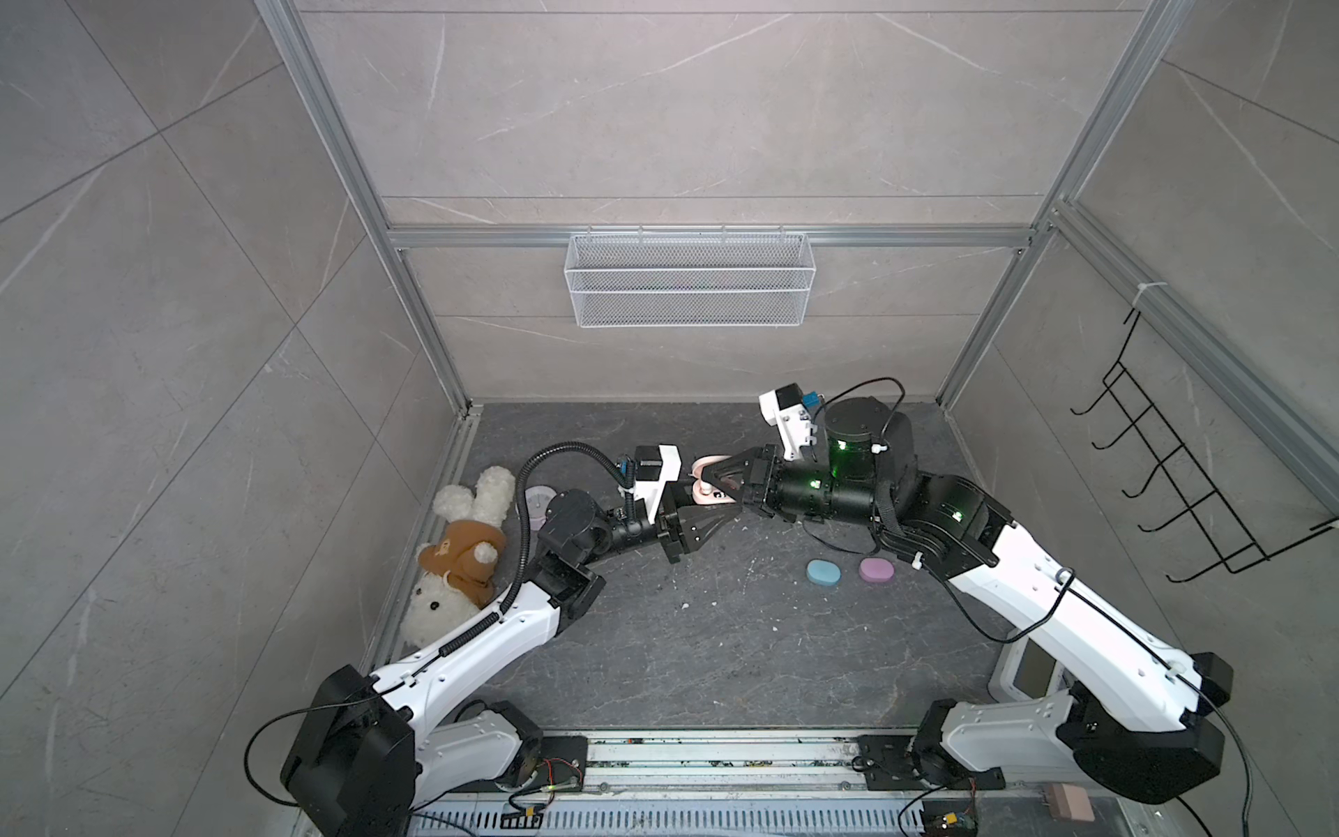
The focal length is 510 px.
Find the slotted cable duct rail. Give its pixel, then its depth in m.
(727, 784), 0.741 m
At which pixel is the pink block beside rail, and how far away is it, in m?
(1065, 801), 0.701 m
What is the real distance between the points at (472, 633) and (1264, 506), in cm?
90.6
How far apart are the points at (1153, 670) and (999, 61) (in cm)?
83.5
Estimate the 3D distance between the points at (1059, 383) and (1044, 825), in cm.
70.7
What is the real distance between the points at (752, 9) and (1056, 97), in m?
0.494
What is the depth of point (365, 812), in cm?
39.4
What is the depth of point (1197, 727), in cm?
37.5
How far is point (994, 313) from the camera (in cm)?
105.3
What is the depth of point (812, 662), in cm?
84.8
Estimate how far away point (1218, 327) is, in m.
0.645
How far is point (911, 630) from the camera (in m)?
0.885
